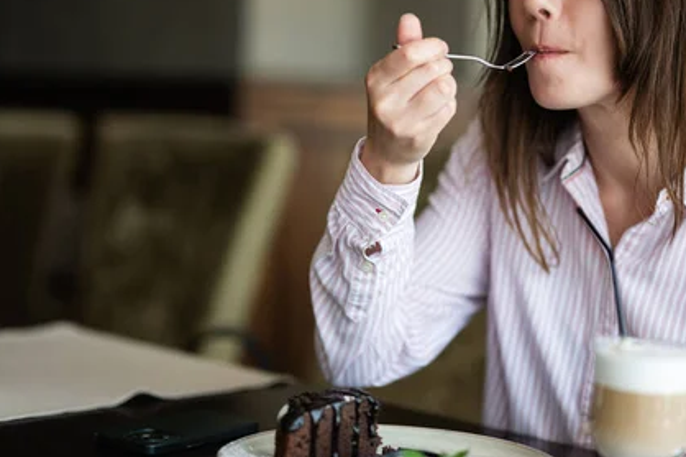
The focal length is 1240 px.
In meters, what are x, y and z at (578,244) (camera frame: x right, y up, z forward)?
(0.30, -0.02, 1.56)

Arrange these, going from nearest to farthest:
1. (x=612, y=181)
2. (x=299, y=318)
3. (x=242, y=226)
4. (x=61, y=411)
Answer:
(x=61, y=411) → (x=612, y=181) → (x=242, y=226) → (x=299, y=318)

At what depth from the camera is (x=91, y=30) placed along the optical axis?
5.07 metres

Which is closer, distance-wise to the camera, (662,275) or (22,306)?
(662,275)

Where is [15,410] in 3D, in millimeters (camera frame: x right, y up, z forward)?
(-345, -191, 1316)

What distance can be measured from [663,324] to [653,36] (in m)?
0.33

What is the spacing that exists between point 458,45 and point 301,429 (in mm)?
4063

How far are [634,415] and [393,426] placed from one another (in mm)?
340

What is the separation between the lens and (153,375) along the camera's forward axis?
154 cm

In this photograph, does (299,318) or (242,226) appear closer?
(242,226)

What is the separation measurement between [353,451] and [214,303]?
133cm

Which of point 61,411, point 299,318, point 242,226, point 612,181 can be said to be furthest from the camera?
point 299,318

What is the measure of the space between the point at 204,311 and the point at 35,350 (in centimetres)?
70

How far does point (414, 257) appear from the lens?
164cm

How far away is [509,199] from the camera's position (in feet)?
5.28

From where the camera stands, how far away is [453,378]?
74.9 inches

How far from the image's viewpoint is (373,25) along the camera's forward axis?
17.4 ft

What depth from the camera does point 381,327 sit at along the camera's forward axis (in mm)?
1514

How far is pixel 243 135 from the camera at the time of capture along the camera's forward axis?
7.97 ft

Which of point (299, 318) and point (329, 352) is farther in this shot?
point (299, 318)

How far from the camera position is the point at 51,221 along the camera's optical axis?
2.72 metres

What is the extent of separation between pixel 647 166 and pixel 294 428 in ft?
2.23

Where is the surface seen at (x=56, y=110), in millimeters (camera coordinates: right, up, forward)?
(-1184, 486, 5160)
